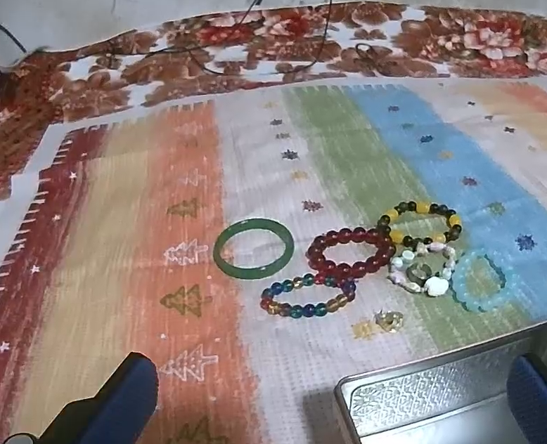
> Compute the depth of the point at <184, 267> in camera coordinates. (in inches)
15.1 inches
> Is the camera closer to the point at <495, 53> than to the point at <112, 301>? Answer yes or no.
no
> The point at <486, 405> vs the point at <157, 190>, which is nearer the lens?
the point at <486, 405>
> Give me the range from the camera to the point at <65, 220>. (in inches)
18.3 inches
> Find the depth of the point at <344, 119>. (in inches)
24.6 inches
